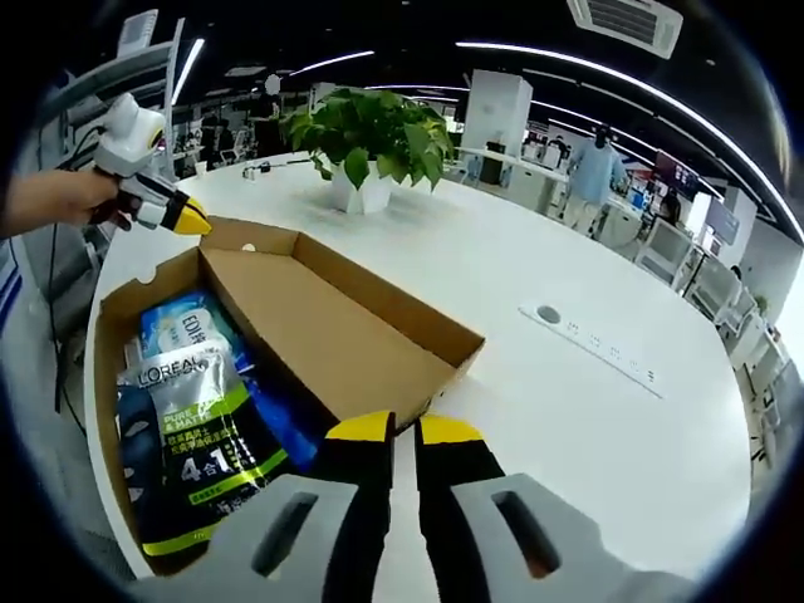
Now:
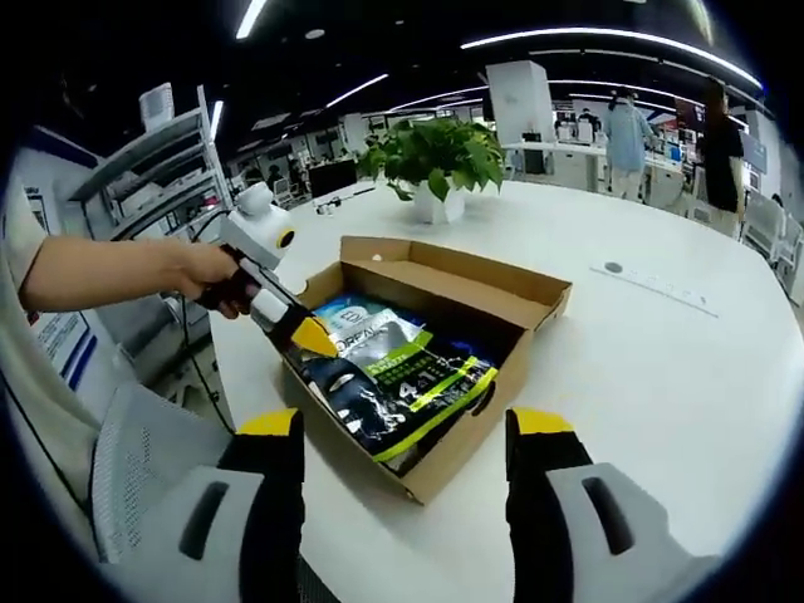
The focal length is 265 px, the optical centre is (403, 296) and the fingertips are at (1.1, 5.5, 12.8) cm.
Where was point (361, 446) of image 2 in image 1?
[133, 525]
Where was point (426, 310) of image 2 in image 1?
[258, 347]
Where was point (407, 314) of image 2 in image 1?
[240, 346]
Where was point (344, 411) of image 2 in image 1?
[130, 470]
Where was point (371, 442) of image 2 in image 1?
[143, 526]
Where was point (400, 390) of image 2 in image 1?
[183, 469]
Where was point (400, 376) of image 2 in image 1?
[191, 446]
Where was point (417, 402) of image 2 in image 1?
[199, 494]
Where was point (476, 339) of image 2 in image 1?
[298, 421]
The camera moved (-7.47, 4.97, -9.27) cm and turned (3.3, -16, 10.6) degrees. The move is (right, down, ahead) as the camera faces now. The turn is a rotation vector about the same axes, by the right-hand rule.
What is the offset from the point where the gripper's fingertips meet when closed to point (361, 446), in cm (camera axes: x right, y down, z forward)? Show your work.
In image 1: (133, 525)
Lens distortion: too large to triangulate
Depth ≈ 15.5 cm
Right of the camera ≈ -2.8 cm
Down from the camera ≈ 10.0 cm
From the fingertips = (right, down, depth) − fingertips = (-2.8, 10.0, 15.5) − (1.1, 5.5, 12.8) = (-3.9, 4.5, 2.7) cm
Would closing now pinch that exact spot? no
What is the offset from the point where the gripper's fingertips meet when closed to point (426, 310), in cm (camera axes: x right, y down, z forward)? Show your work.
In image 1: (258, 347)
Lens distortion: too large to triangulate
Depth ≈ 29.0 cm
Right of the camera = (x − centre x) × depth / focal length = (426 − 403) × 29.0 / 265 = 2.5 cm
Down from the camera = (y − centre y) × depth / focal length = (310 − 296) × 29.0 / 265 = 1.5 cm
From the fingertips = (right, down, depth) − fingertips = (2.5, 1.5, 29.0) − (1.1, 5.5, 12.8) = (1.4, -4.0, 16.2) cm
Would closing now pinch that exact spot? no
